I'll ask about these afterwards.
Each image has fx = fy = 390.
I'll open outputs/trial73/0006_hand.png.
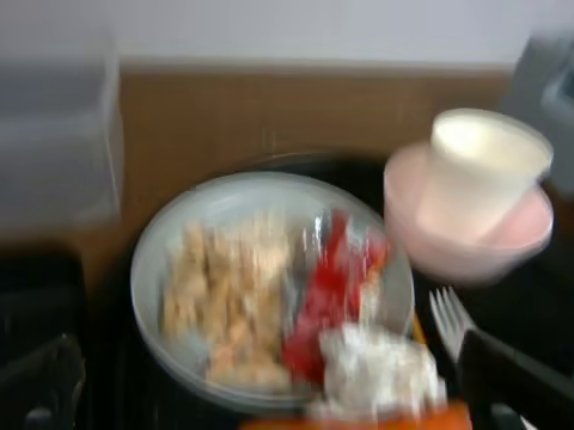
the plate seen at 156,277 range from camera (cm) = 25.6
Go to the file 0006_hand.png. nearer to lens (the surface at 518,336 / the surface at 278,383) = surface at 278,383
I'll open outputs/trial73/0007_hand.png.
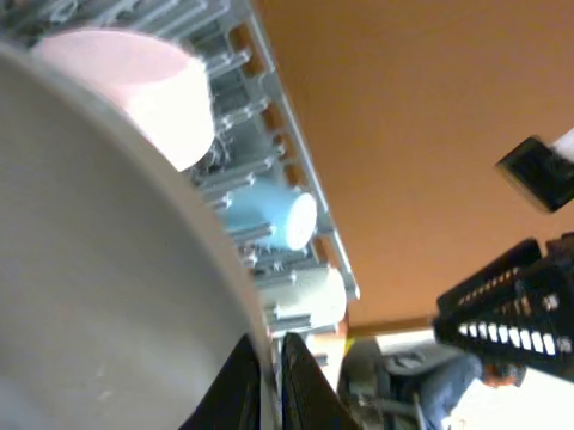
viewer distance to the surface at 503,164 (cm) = 23.3
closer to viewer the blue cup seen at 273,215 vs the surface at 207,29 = blue cup seen at 273,215
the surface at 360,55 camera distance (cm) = 59.8
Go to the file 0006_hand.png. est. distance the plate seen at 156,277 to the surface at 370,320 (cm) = 14.4
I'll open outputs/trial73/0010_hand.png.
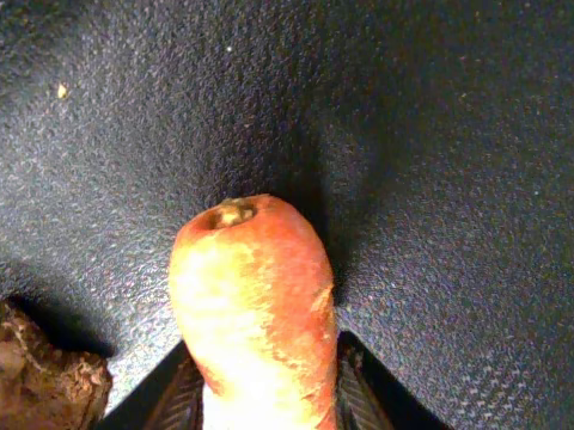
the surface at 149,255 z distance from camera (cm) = 9.6
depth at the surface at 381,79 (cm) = 8.2
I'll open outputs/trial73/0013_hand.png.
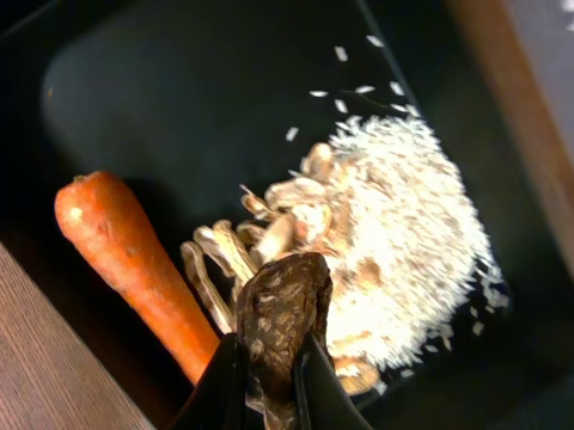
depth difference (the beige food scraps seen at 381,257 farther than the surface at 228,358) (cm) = 11.7
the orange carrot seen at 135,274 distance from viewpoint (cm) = 16.0
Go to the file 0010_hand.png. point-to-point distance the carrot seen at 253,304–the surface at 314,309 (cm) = 1.3
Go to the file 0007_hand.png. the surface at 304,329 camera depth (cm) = 41.5
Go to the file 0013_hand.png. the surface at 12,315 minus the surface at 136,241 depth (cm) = 2.4
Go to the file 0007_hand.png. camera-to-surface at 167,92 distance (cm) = 22.0
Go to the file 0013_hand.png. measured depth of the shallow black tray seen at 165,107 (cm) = 17.6
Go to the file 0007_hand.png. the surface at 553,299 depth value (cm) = 19.9
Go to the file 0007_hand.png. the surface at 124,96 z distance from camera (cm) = 20.4
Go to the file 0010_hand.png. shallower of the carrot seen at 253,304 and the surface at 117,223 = carrot seen at 253,304
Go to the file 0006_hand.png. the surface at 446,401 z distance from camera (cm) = 22.4
